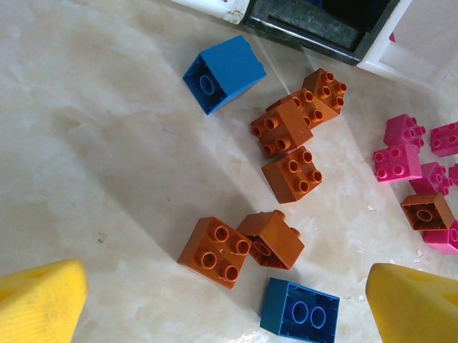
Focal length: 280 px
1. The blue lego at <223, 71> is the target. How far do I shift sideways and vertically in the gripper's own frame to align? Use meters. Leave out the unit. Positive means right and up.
[-0.002, +0.052]
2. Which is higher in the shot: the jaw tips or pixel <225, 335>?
The jaw tips.
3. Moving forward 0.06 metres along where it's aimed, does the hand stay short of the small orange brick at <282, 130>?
Yes.
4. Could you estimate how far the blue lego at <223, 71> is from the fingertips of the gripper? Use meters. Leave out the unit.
0.125
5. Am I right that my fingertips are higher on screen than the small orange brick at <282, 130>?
No.
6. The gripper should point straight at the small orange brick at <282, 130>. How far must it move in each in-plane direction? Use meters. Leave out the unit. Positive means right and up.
[+0.038, +0.014]
